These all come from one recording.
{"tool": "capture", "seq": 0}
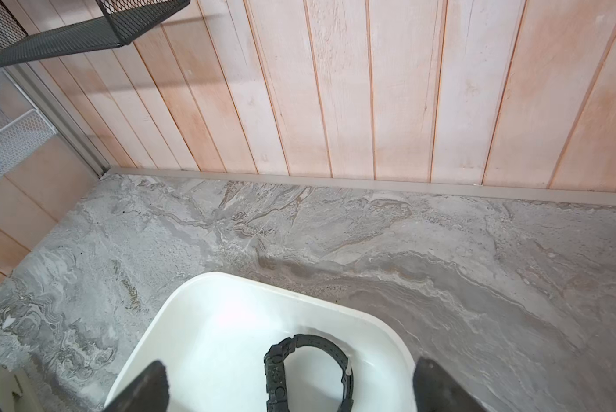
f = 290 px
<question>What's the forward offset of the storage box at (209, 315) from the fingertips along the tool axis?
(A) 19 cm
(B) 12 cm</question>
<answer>(A)</answer>
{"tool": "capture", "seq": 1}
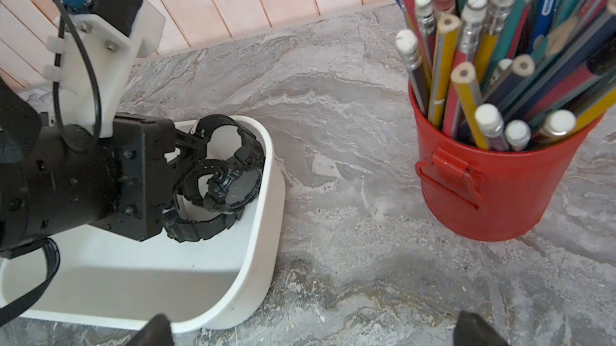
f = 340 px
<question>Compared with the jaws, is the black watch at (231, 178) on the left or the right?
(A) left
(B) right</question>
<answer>(A)</answer>
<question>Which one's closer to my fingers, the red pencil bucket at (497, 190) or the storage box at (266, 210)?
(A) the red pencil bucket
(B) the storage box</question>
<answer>(A)</answer>
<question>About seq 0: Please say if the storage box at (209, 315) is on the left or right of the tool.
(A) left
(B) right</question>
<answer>(A)</answer>
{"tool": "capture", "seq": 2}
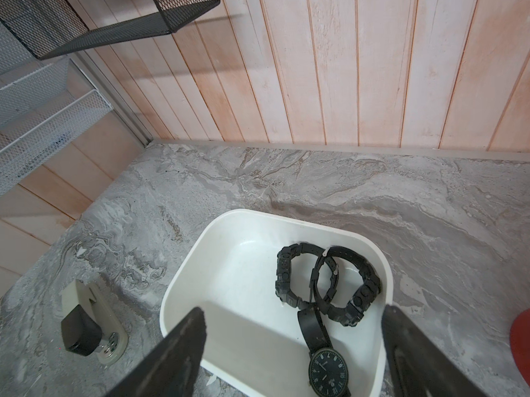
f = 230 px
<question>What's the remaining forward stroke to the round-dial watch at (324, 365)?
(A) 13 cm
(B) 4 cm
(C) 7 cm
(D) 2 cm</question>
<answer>(C)</answer>
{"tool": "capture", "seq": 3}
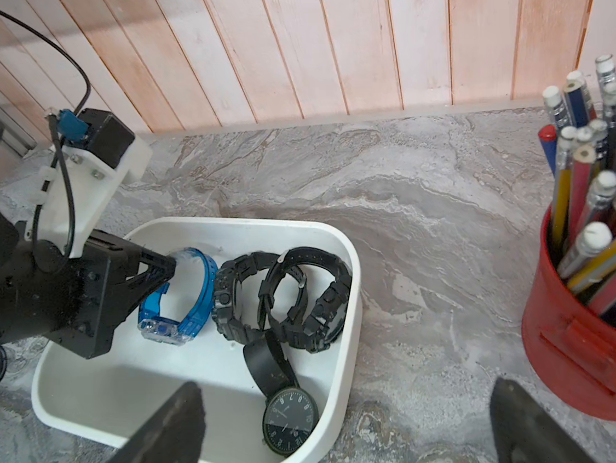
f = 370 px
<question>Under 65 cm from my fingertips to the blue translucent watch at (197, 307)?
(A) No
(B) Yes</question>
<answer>(B)</answer>
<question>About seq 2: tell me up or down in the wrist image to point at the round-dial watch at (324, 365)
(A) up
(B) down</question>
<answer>(B)</answer>
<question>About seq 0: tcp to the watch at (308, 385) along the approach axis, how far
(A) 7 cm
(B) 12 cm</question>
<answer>(B)</answer>
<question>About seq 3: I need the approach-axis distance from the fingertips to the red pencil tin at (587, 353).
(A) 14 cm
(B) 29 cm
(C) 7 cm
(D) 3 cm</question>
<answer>(C)</answer>
